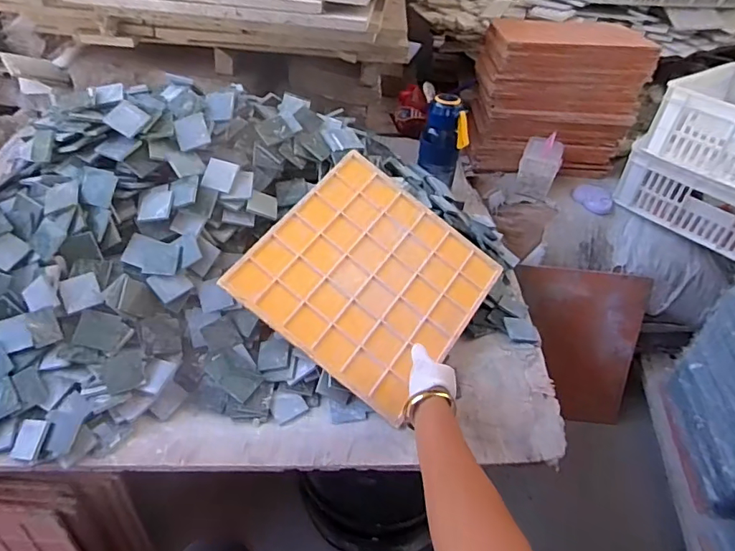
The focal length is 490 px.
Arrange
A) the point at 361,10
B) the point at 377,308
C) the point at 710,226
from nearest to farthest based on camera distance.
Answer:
the point at 377,308, the point at 361,10, the point at 710,226

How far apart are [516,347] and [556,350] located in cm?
54.4

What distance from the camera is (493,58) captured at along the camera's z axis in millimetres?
1216

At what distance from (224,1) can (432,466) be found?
3.311ft

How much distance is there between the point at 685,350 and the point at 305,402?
1.076 metres

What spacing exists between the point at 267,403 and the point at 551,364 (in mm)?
883

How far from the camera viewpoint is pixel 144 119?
77.1 cm

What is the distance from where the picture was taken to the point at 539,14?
4.896ft

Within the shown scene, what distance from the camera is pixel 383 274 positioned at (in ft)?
2.524

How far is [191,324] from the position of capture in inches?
29.27

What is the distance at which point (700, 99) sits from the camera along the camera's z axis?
1.029 metres

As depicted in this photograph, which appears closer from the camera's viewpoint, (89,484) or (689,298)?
(89,484)

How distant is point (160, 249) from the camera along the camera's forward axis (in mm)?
770

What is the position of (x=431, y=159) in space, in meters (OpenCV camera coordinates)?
(0.142, -0.258, 1.101)

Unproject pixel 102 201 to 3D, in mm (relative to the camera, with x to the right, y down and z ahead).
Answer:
(-407, -112, 752)

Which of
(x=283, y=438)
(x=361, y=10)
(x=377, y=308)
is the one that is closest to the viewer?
(x=283, y=438)

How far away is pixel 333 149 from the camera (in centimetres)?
85.8

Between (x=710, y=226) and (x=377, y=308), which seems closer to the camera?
(x=377, y=308)

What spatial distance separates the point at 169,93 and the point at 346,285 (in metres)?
0.457

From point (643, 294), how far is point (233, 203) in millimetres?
1073

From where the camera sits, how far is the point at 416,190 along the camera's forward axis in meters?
0.918

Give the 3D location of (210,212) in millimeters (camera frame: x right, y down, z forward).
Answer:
(-248, -98, 774)

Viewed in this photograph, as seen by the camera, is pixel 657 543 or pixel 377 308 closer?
pixel 377 308
